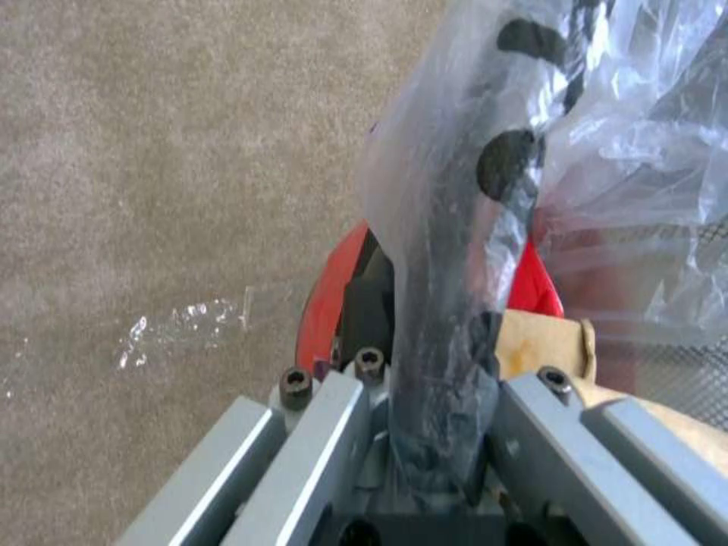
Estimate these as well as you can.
Would you say pixel (144, 42) sits under 280 millimetres away from the camera?
No
Would you say pixel (21, 74) sits under 1100 millimetres away from the camera?
Yes
Would you say pixel (145, 484) sits under 200 millimetres away from the camera?
No
Would you say pixel (160, 48) sits under 300 millimetres away from the camera?
No
Would you say pixel (80, 310) sits under 300 millimetres away from the camera?
No
Would you say pixel (371, 307) sits under 50 millimetres away from the camera?
No
How far do you reckon pixel (145, 484) is from pixel (160, 48)? Tell me briefly.
Just about 417 millimetres.
